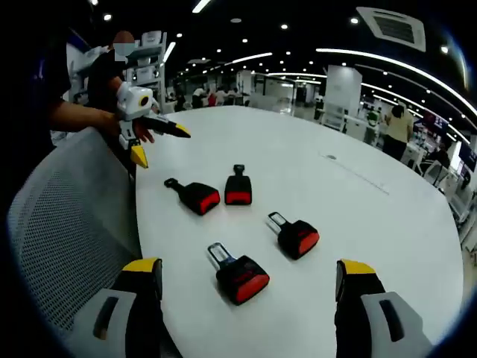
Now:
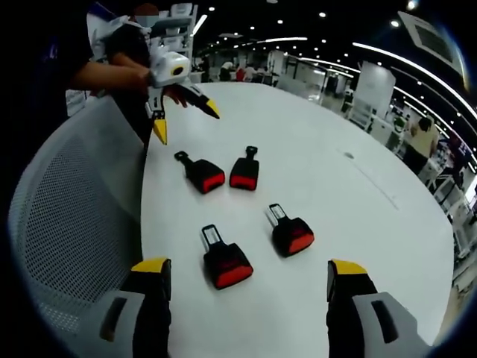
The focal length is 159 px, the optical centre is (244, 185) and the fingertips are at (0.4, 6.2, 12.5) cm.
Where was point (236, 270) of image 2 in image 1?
[252, 281]
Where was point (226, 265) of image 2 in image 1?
[240, 279]
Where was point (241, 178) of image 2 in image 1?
[235, 194]
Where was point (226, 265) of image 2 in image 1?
[240, 278]
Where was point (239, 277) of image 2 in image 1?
[257, 288]
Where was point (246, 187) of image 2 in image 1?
[242, 202]
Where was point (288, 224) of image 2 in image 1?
[291, 228]
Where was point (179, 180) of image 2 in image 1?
[173, 206]
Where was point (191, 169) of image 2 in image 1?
[184, 194]
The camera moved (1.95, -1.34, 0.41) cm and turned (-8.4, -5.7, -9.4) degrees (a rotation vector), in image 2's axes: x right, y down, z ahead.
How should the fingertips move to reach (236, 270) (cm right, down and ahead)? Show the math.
In image 1: (252, 281)
Lens distortion: large, but it mostly cancels out here
With the camera's turn undone = (252, 281) rotated by (8.4, 5.7, 9.4) degrees = (254, 253)
Parallax in x = 254 − 236 = 18 px
Pixels from centre = 254 − 244 = 10 px
Depth = (focal length × move right − pixels from centre × move ahead) / parallax = (159 × 1.95 − 10 × 0.41) / 18 = (310.05 − 4.1) / 18 = 305.95 / 18 = 17.0 cm
Right of the camera ≈ -0.9 cm
Down from the camera ≈ 10.2 cm
From the fingertips = (right, down, depth) − fingertips = (-0.9, 10.2, 17.0) − (0.4, 6.2, 12.5) = (-1.3, 4.0, 4.5) cm
If I closed now, would that point be between the fingertips? no
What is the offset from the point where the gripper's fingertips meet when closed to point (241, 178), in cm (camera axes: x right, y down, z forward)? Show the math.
In image 1: (235, 194)
Lens distortion: too large to triangulate
Estimated depth ≈ 28.2 cm
Right of the camera = (x − centre x) × depth / focal length = (241 − 244) × 28.2 / 159 = -0.5 cm
Down from the camera = (y − centre y) × depth / focal length = (178 − 185) × 28.2 / 159 = -1.2 cm
From the fingertips = (right, down, depth) − fingertips = (-0.5, -1.2, 28.2) − (0.4, 6.2, 12.5) = (-0.9, -7.4, 15.7) cm
If I closed now, would that point be between the fingertips? no
